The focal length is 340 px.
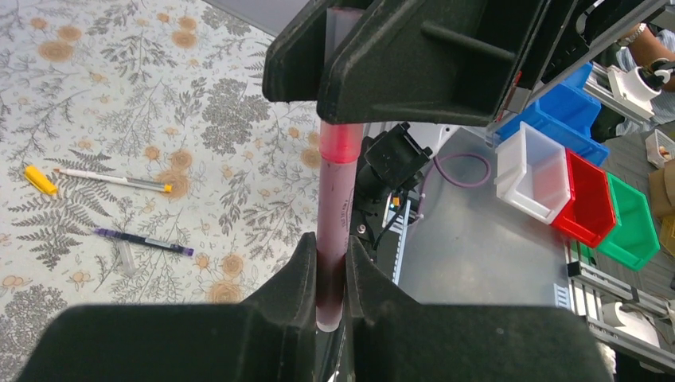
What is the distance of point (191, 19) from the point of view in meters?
0.611

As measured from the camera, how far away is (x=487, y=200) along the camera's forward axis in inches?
27.58

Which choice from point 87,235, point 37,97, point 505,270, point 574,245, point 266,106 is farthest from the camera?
point 574,245

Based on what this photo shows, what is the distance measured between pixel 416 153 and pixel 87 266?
425 millimetres

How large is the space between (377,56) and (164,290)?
43.1cm

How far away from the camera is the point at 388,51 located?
7.7 centimetres

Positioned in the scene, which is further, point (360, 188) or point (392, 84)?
point (360, 188)

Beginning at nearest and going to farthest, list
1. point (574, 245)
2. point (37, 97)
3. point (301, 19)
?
point (301, 19) < point (37, 97) < point (574, 245)

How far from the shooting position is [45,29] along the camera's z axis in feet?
1.642

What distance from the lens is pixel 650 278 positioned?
2263 millimetres

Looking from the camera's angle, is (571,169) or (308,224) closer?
(308,224)

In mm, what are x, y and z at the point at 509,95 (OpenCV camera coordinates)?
(66, -39, 132)

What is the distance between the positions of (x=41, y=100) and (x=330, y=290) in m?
0.542

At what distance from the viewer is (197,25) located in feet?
2.002

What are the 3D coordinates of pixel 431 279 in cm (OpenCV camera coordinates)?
(15.2, 14.1, 56.5)

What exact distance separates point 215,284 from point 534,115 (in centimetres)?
69.8

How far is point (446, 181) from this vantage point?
2.226ft

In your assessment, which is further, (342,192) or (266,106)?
(266,106)

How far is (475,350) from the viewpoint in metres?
0.032

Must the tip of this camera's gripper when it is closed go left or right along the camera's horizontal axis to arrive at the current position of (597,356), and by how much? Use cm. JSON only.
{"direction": "right", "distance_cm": 2.7}

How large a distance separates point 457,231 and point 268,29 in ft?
1.760

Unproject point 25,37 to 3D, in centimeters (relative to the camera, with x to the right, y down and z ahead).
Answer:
(-44.6, -22.3, 48.4)

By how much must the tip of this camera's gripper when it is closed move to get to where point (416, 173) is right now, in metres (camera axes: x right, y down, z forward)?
(0.111, -0.048, 0.332)

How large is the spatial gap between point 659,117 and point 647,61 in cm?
25.2

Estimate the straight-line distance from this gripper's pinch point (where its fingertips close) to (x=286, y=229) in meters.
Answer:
0.368

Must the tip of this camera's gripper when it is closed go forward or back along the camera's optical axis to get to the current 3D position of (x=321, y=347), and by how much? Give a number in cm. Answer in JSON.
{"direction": "forward", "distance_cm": 30.2}

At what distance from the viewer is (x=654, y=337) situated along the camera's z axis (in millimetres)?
703
